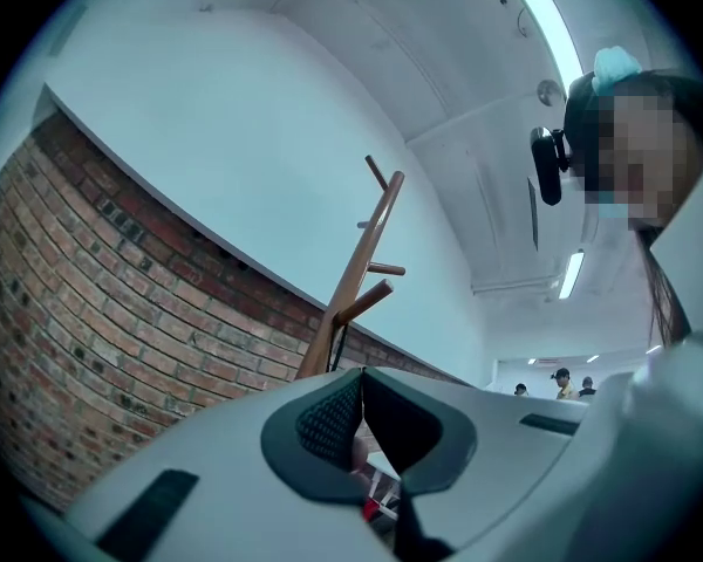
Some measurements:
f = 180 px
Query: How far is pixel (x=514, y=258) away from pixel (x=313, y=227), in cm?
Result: About 291.1 cm.
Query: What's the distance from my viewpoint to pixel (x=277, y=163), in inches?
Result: Pixel (x=277, y=163) sits about 22.7 in away.
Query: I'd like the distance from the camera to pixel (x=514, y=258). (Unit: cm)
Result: Roughly 203.7 cm from the viewpoint.
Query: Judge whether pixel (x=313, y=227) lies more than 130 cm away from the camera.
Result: Nope.
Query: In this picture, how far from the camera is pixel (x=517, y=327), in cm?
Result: 282.5 cm, roughly.
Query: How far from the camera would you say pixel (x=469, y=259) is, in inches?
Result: It's 95.4 in away.
